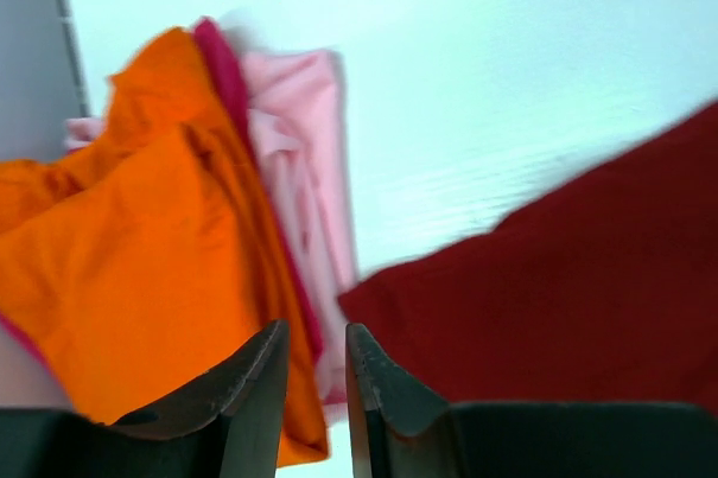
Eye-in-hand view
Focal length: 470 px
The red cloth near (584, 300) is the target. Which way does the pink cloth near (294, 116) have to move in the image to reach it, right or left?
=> right
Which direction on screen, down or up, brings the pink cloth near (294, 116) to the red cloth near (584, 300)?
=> down
